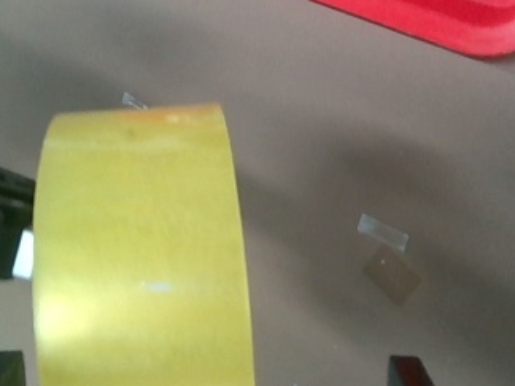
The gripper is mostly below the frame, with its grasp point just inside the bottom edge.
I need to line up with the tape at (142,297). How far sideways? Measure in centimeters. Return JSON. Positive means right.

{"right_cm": -1.7}

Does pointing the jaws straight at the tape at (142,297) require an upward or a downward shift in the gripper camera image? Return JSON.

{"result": "up"}

